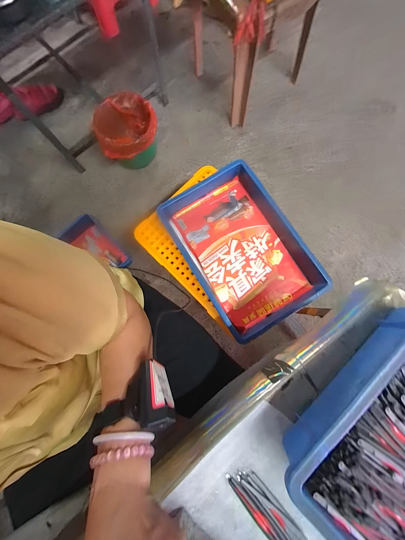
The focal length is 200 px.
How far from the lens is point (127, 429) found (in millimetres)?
219

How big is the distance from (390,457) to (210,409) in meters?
0.233

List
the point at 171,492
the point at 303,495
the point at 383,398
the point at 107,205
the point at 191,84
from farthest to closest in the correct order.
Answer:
the point at 191,84
the point at 107,205
the point at 171,492
the point at 383,398
the point at 303,495

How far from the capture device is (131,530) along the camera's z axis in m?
0.170

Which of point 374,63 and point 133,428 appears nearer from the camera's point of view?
point 133,428

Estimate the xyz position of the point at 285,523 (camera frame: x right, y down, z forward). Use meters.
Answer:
(0.108, 0.329, 0.264)

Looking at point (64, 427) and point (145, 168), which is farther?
point (145, 168)

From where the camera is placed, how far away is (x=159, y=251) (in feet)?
2.057

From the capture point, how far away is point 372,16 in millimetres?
1114

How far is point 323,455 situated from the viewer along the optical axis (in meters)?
0.209

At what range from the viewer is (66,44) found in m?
1.102

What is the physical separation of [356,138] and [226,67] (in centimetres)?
72.9

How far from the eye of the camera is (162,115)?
98.1cm

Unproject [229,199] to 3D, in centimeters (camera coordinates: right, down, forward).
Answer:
(8.5, -22.0, 63.4)

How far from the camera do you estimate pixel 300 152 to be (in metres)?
0.959

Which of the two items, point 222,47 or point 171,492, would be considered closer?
point 171,492

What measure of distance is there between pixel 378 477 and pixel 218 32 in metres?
1.655

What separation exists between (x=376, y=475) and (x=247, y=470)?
148 millimetres

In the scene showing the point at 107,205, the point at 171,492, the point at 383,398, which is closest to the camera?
the point at 383,398

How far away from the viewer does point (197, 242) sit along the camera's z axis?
2.010ft

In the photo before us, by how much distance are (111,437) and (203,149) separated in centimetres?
106.9

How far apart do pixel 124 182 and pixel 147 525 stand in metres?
1.040

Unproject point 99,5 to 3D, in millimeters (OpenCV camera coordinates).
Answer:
(-510, -1315, 1011)
